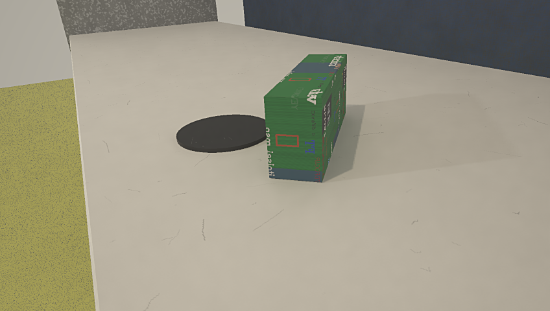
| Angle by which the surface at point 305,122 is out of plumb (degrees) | 0 |
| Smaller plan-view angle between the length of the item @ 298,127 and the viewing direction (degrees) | 17 |
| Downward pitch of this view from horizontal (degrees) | 25 |
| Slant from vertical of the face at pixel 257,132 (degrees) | 90 |
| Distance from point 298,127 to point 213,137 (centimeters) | 12.2 |
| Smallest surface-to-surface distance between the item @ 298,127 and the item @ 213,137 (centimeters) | 2.4 |
